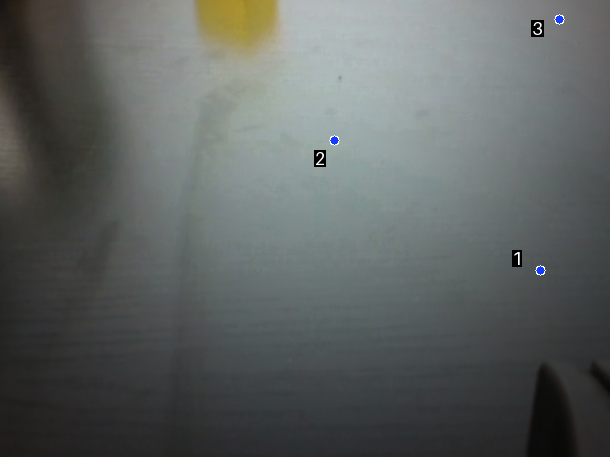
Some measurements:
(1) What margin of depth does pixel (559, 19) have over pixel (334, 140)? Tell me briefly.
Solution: Just about 13.2 cm.
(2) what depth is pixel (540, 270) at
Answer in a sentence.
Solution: Its depth is about 31.3 cm.
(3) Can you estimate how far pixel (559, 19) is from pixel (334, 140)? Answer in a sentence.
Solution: I'd say 23.6 cm.
